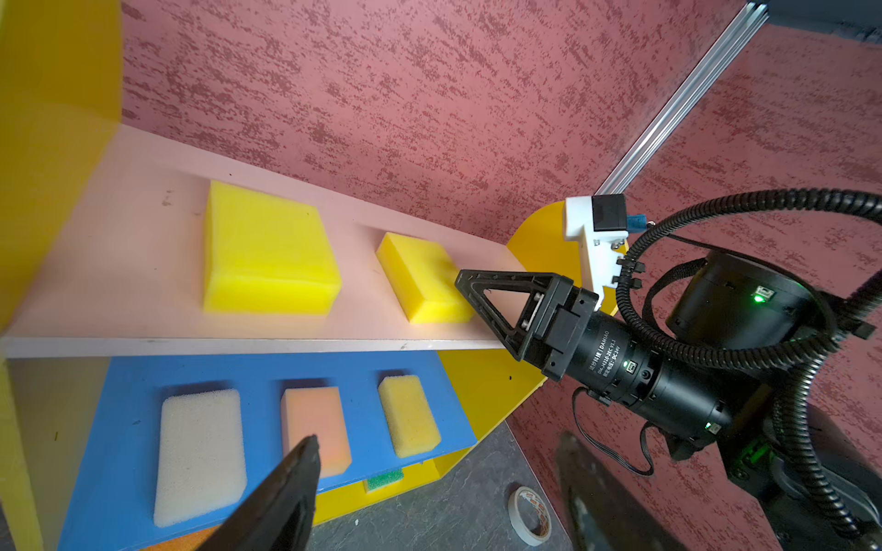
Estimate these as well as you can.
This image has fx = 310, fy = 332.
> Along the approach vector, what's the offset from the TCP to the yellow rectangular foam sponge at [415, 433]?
About 10.0 inches along the axis.
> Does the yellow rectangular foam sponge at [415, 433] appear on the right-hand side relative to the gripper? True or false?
False
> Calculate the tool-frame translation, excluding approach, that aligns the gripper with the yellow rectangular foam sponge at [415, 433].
Go 1.2 inches to the left and 12.6 inches down.
